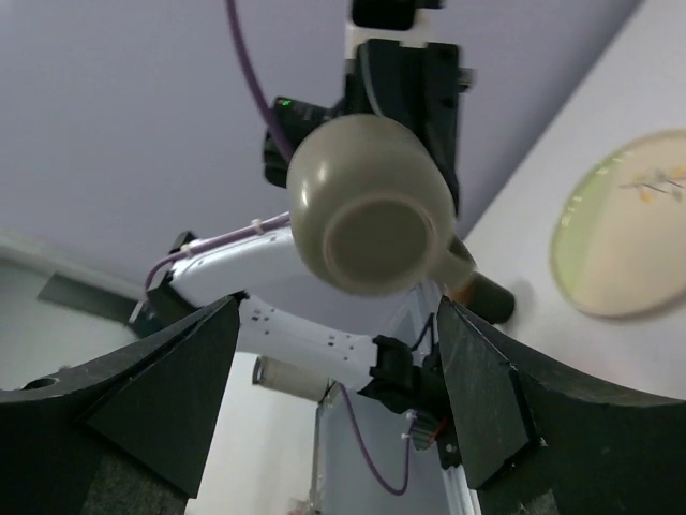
Query: Checking: how far is the cream plate from my camera right now, in mm? Number only.
Result: 447
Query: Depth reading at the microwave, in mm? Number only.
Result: No microwave in this image
Query: For this image, determine the depth of pixel <287, 476>. (in mm) Number only.
Result: 2499
